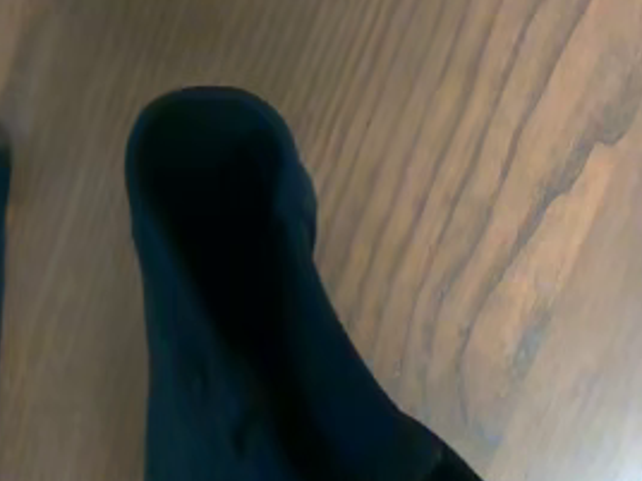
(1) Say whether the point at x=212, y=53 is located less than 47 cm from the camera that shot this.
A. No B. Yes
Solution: B.
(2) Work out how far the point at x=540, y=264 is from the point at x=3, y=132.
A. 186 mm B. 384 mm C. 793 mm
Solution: A.
